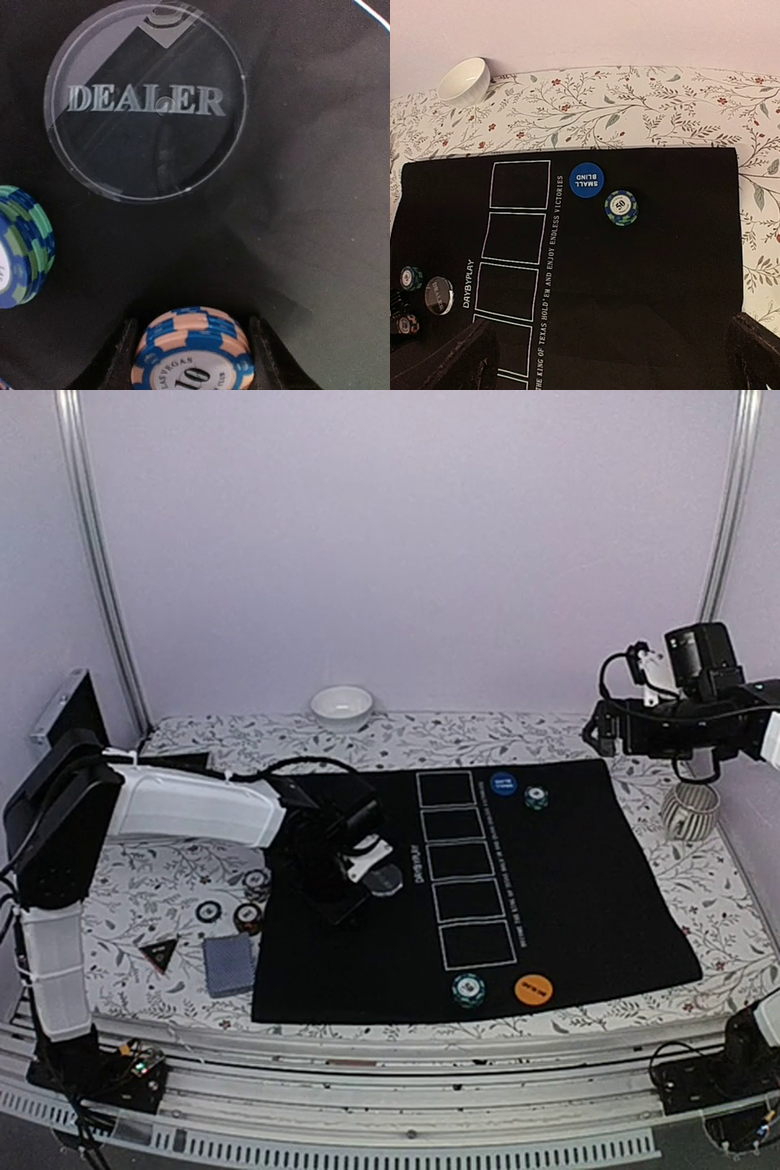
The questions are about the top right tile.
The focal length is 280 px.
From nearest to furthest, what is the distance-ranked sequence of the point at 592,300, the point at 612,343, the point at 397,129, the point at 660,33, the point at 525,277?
1. the point at 612,343
2. the point at 592,300
3. the point at 525,277
4. the point at 660,33
5. the point at 397,129

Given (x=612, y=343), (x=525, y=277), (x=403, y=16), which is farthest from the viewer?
(x=403, y=16)

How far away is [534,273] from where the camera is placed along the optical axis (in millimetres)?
352

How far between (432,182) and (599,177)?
0.31 m

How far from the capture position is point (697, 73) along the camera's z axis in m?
0.41

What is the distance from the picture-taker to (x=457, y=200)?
0.43m

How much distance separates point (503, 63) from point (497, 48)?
0.04 meters

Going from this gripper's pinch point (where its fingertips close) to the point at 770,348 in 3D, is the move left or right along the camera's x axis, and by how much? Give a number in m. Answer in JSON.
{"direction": "right", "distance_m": 0.045}

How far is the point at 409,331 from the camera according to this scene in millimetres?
346

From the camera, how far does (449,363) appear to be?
0.07 metres

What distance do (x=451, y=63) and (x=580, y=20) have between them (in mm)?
326

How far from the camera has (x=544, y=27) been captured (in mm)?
412

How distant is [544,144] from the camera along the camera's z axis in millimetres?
435

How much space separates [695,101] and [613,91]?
0.14 m

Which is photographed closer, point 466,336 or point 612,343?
point 466,336

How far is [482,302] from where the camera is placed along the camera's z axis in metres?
0.35

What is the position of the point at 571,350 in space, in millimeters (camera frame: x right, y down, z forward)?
(-19, 188, 300)

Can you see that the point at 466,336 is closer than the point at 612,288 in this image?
Yes

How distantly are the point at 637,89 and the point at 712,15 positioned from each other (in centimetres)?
17.5

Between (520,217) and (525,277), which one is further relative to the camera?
(520,217)

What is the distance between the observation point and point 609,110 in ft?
1.40

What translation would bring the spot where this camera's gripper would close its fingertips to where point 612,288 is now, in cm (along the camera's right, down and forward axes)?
(2.2, 6.1, 22.5)

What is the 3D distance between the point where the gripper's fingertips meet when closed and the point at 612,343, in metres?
0.23

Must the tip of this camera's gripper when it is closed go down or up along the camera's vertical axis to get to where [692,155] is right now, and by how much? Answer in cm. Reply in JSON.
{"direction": "up", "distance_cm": 10.5}

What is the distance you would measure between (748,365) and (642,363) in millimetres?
240

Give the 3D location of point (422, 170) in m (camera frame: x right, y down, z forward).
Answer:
(-0.315, -0.047, 0.472)

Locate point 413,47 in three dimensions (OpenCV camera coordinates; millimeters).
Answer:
(-395, -329, 487)
